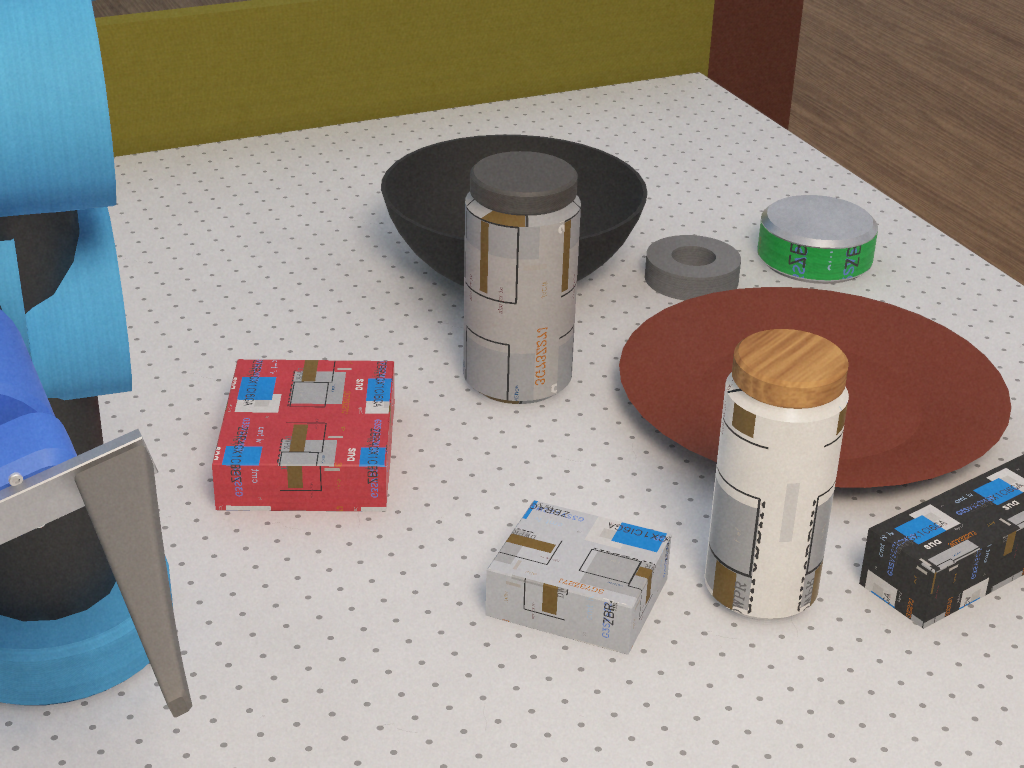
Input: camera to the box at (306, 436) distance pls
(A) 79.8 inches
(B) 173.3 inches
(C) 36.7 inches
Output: (C) 36.7 inches
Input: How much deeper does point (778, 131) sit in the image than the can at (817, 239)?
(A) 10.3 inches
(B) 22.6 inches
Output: (A) 10.3 inches
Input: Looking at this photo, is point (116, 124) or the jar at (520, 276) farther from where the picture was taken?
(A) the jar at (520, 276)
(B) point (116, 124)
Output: (B) point (116, 124)
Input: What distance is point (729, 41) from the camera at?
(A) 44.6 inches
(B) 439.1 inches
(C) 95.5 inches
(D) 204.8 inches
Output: (C) 95.5 inches
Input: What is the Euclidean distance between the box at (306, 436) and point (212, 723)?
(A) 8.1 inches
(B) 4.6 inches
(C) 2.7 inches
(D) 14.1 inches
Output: (A) 8.1 inches
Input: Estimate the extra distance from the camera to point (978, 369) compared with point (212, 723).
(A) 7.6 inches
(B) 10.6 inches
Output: (B) 10.6 inches
